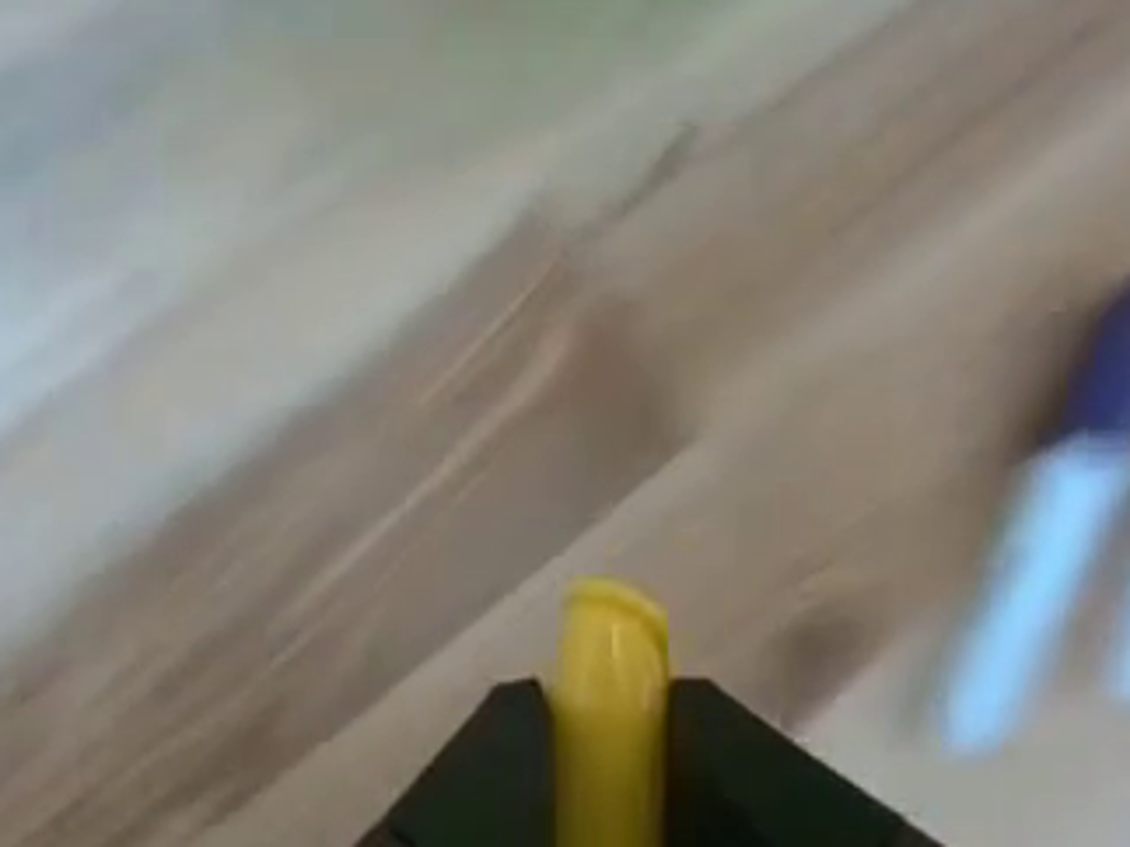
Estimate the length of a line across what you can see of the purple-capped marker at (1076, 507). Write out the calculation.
True span: about 1.5 cm
Opposite edges: (1023, 483), (1112, 524)
Span in pixels = sqrt((1112 - 1023)^2 + (524 - 483)^2) = 98 px
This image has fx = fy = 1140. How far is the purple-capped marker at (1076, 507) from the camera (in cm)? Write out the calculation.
Distance from the camera = focal length * true span / span in pixels = 1140 * 1.5 / 98 = 17.4 cm
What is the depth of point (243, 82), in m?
0.144
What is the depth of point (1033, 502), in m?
0.175
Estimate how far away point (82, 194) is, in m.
0.136
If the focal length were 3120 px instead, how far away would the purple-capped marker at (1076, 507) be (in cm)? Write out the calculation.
Distance from the camera = focal length * true span / span in pixels = 3120 * 1.5 / 98 = 47.8 cm
